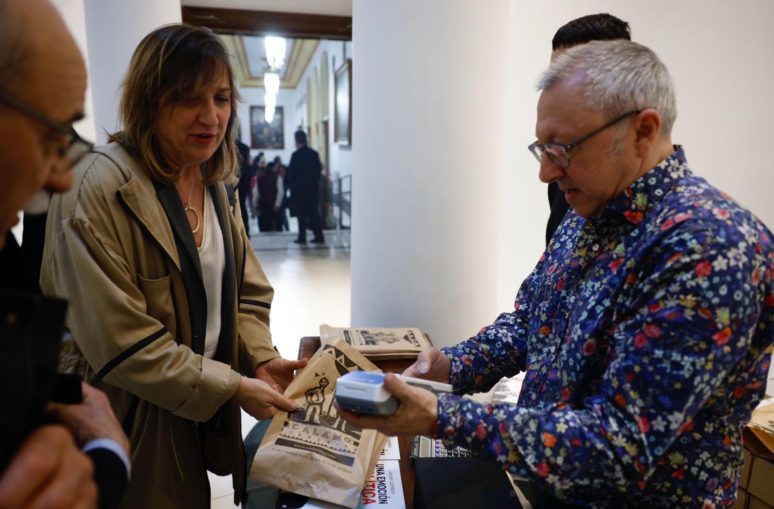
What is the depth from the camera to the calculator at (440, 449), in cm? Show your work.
Edges: (411, 454), (468, 452)
Physical size across the line of sight ≈ 17.8 cm
Size in pixels = √((468 - 411)² + (454 - 452)²) = 57 px
Focal length ≈ 520 px
Distance from the camera = focal length · physical size / size in pixels = 520 · 17.8 / 57 = 162.4 cm
